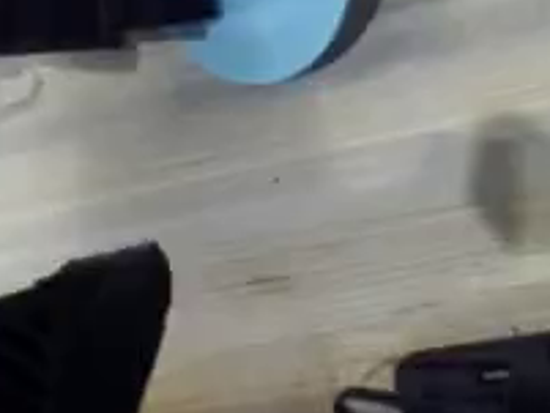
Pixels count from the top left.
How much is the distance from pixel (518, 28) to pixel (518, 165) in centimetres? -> Around 5.9 cm, point to point.
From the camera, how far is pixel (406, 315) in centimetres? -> Looks like 45.4 cm.
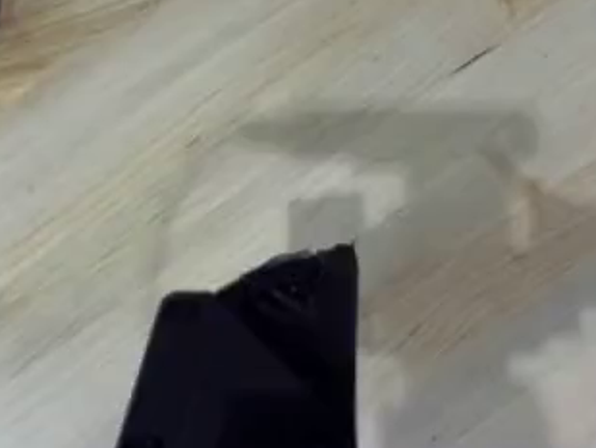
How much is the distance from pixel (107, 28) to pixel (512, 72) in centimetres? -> Around 24.8 cm, point to point.
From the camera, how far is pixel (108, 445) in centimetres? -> Looks like 43.7 cm.
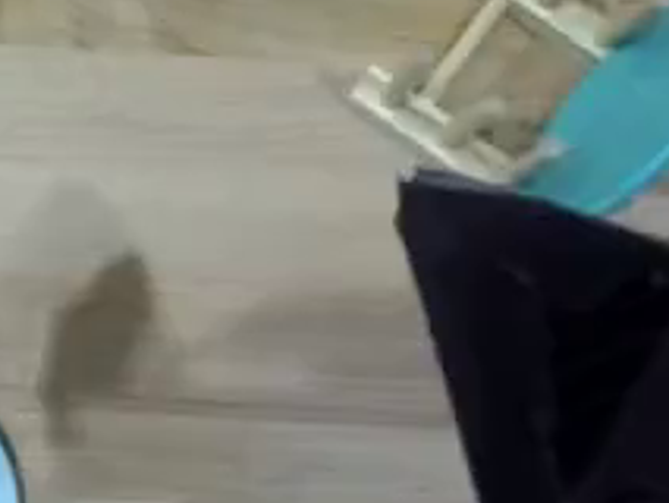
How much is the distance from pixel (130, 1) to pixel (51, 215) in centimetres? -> Around 9.0 cm, point to point.
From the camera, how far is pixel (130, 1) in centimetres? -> Looks like 44.0 cm.
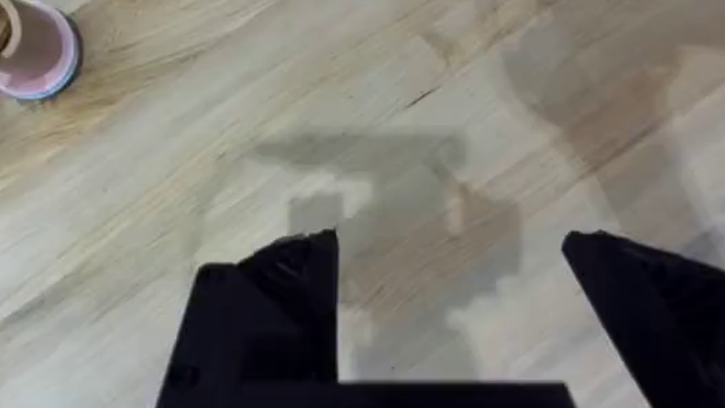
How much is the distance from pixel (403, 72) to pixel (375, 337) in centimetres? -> Around 22.5 cm, point to point.
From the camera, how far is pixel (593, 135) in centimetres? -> Looks like 43.4 cm.
